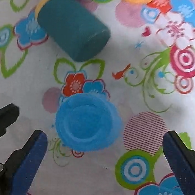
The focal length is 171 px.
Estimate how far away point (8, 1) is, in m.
0.302
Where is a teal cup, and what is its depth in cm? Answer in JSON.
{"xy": [74, 32], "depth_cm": 20.3}
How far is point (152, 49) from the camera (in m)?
0.243
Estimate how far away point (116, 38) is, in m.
0.252
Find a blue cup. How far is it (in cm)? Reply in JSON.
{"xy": [87, 121], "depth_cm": 14.9}
